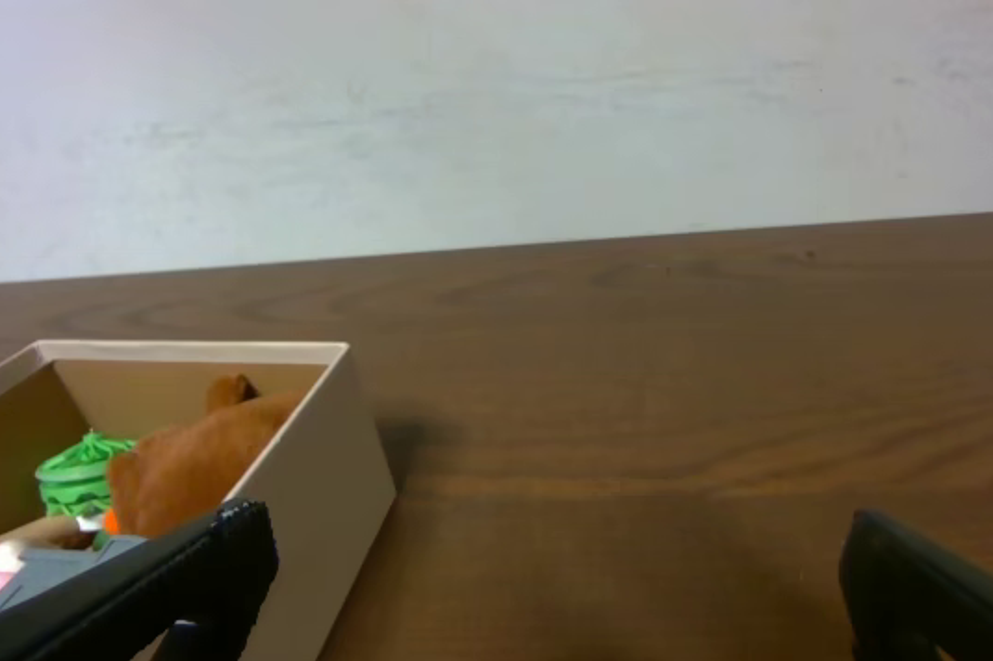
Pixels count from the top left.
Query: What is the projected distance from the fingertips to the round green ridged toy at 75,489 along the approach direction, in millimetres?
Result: 166 millimetres.
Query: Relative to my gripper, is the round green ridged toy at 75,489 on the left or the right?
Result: Left.
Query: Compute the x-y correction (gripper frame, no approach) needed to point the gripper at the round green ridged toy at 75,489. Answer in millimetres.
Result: 240 millimetres to the left, then 125 millimetres down.
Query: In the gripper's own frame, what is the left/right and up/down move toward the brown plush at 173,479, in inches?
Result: 6.3 inches to the left, then 3.6 inches down.
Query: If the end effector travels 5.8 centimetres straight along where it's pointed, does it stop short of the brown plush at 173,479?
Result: Yes.
